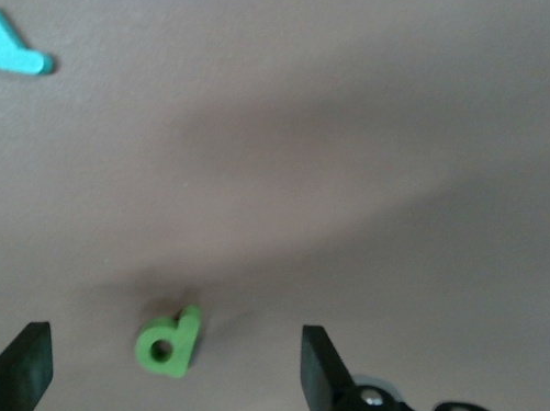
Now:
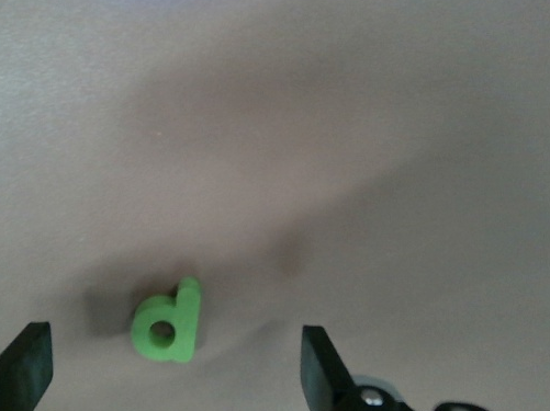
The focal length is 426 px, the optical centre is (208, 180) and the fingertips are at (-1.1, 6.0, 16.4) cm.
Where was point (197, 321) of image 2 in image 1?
[193, 345]
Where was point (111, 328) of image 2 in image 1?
[119, 338]
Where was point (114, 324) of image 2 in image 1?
[122, 335]
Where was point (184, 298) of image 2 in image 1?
[185, 324]
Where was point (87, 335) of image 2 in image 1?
[97, 342]
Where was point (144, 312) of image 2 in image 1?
[149, 330]
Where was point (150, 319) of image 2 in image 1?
[154, 337]
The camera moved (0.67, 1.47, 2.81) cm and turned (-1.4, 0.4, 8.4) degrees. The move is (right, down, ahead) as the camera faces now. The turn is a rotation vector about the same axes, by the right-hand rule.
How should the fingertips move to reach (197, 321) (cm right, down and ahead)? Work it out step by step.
In image 1: (193, 345)
Lens distortion: small, but the point shifts too little to triangulate reliably
Depth ≈ 15.6 cm
Right of the camera = (x − centre x) × depth / focal length = (197 − 208) × 15.6 / 426 = -0.4 cm
Down from the camera = (y − centre y) × depth / focal length = (321 − 180) × 15.6 / 426 = 5.2 cm
Offset = (right, down, depth) − fingertips = (-0.4, 5.2, 15.6) − (-1.1, 6.0, 16.4) = (0.7, -0.8, -0.8) cm
Would closing now pinch that exact spot? yes
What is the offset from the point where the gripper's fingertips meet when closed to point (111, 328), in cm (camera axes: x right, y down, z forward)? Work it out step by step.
In image 1: (119, 338)
Lens distortion: small
With the camera's turn undone = (119, 338) rotated by (1.4, -0.4, -8.4) degrees = (140, 338)
Shift in x = 140 − 111 = 29 px
Pixels from centre = 140 − 208 = -68 px
Depth = (focal length × move right − pixels from centre × move ahead) / shift = (426 × 0.67 − (-68) × 2.81) / 29 = (285.42 − (-191.08)) / 29 = 476.5 / 29 = 16.4 cm
Right of the camera = (x − centre x) × depth / focal length = (111 − 208) × 16.4 / 426 = -3.7 cm
Down from the camera = (y − centre y) × depth / focal length = (328 − 180) × 16.4 / 426 = 5.7 cm
Offset = (right, down, depth) − fingertips = (-3.7, 5.7, 16.4) − (-1.1, 6.0, 16.4) = (-2.6, -0.3, 0.0) cm
Would closing now pinch that exact spot? maybe
